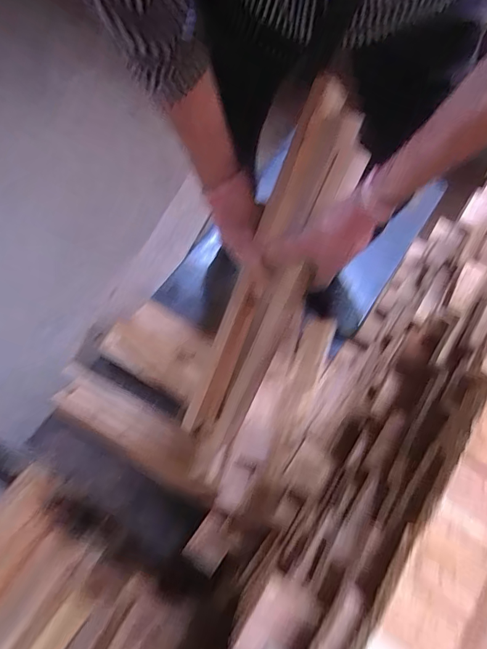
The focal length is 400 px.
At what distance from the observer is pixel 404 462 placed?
41.5 centimetres

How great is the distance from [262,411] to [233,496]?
18.1cm

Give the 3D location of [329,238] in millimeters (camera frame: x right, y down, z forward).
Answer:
(102, -102, 469)

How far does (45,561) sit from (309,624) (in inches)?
37.30

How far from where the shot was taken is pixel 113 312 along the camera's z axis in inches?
53.90

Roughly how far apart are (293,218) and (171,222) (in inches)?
41.64

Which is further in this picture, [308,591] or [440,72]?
[440,72]

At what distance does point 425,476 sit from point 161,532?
0.700 metres

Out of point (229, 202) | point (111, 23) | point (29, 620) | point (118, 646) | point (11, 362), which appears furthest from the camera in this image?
point (11, 362)

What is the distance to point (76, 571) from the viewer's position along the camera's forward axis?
98.2 cm

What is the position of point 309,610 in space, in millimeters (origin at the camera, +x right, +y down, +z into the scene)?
(64, 281, 389)

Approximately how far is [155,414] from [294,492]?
37.1 cm

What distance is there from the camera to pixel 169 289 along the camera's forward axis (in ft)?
3.544

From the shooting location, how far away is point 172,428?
0.879 meters

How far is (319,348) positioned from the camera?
36.16 inches

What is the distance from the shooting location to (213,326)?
960 mm

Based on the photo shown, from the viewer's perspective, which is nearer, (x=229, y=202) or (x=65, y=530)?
(x=229, y=202)

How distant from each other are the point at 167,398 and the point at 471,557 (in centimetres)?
69.8

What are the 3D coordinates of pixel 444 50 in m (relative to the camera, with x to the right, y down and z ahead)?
(0.270, -0.369, 0.534)

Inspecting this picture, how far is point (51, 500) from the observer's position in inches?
43.87

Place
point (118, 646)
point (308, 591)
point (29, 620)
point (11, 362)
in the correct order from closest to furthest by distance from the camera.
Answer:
point (308, 591) → point (118, 646) → point (29, 620) → point (11, 362)

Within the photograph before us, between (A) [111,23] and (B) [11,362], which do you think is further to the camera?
(B) [11,362]

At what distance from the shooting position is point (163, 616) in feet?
2.836
